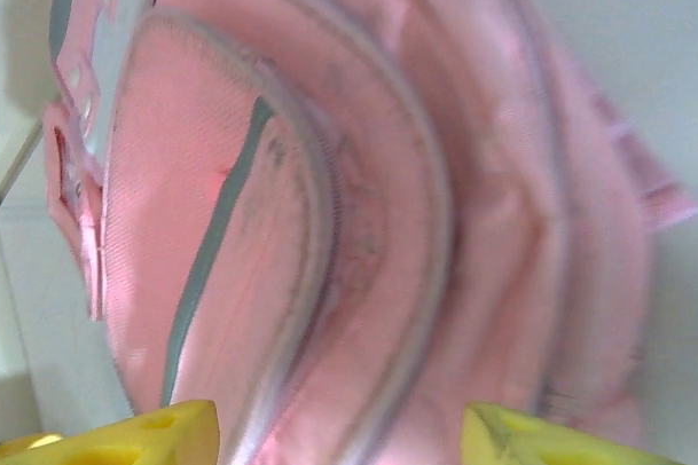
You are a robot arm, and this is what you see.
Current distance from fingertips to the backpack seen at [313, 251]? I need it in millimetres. 56
